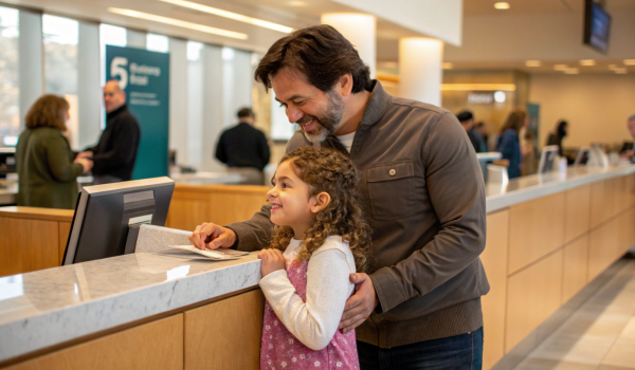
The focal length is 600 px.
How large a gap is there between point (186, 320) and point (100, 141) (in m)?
4.11

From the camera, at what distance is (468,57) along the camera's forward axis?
11828 millimetres

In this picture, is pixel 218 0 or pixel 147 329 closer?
pixel 147 329

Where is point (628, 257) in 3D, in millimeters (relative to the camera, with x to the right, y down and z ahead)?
(4124, 963, 7965)

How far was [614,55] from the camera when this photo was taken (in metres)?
11.2

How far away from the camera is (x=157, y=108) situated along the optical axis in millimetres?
6477

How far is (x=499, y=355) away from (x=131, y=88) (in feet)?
14.7

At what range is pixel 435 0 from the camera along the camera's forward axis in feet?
22.1

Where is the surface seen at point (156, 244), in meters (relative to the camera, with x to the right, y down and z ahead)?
(-0.42, 0.16, 1.57)

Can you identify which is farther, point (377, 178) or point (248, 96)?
point (248, 96)

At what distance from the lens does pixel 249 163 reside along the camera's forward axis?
283 inches

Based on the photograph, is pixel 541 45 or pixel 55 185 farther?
pixel 541 45

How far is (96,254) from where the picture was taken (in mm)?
1548

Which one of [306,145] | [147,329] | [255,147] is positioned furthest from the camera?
[255,147]

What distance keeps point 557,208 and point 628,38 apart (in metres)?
8.14

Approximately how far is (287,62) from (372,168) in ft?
1.16

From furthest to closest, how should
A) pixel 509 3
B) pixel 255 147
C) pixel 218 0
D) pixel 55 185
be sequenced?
pixel 509 3, pixel 255 147, pixel 218 0, pixel 55 185

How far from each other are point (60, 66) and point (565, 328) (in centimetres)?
736

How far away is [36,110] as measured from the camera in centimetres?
443

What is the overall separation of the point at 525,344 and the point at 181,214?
270 cm

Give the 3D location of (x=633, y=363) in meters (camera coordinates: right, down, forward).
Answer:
(2.12, 1.20, 4.03)

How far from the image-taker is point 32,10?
7965mm

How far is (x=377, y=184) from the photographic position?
1.58m
